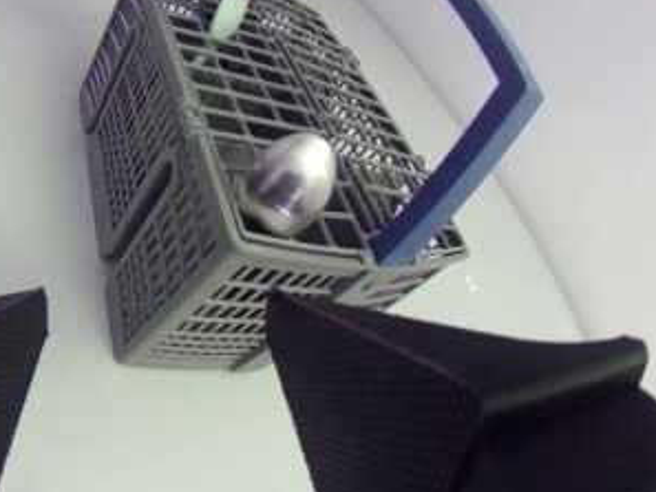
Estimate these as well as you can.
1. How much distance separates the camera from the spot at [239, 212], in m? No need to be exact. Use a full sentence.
Looking through the camera, the spot at [239, 212] is about 0.17 m away.
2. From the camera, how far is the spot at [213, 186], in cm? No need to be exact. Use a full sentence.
From the lens, the spot at [213, 186] is about 17 cm away.
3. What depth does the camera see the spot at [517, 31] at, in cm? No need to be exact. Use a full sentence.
The distance from the camera to the spot at [517, 31] is 72 cm.
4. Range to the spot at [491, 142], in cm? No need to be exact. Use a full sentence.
The depth of the spot at [491, 142] is 17 cm.
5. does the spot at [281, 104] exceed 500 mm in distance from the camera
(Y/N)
N
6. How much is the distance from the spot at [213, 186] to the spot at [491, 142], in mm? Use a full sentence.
The Euclidean distance from the spot at [213, 186] to the spot at [491, 142] measures 100 mm.
